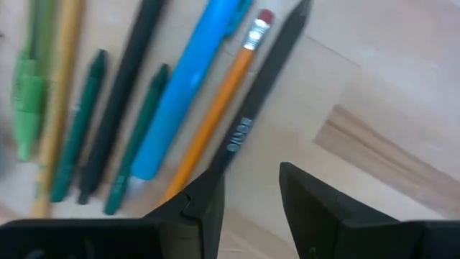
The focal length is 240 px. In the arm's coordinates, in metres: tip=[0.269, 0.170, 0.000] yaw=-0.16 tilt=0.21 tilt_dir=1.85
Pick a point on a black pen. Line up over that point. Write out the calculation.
Black pen: at (255, 101)
Where the gripper would land: (253, 161)
Error right in the image ≈ 0.000 m
Error up in the image ≈ 0.031 m
Image right, in the arm's axes = (cos(yaw), sin(yaw)) = (cos(-0.16), sin(-0.16)) = (0.987, -0.159)
Image up, in the arm's axes = (-sin(yaw), cos(yaw)) = (0.159, 0.987)
Move = error right × image right + error up × image up = 0.000 × (0.987, -0.159) + 0.031 × (0.159, 0.987) = (0.005, 0.031) m
New position = tip + move = (0.269, 0.170) + (0.005, 0.031) = (0.274, 0.201) m
Distance to move = √(0.005² + 0.031²) = 0.031 m
Lined up before moving (within 0.02 m)? 0.031 ≥ 0.02, so no
